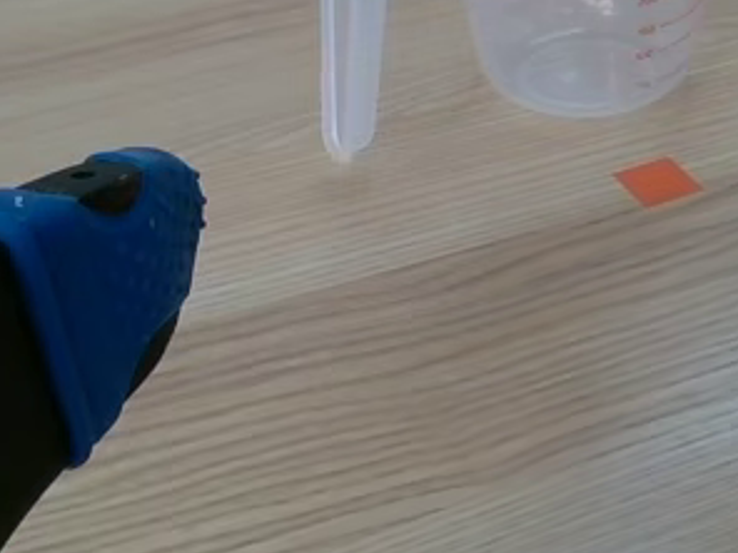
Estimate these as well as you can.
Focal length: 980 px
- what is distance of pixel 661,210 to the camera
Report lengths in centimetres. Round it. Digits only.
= 28
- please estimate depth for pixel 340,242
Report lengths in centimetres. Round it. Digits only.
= 30
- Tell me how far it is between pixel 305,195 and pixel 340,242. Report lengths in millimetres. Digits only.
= 28
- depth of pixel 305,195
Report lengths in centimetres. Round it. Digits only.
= 32
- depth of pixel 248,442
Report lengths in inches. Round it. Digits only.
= 10
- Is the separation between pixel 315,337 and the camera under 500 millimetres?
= yes
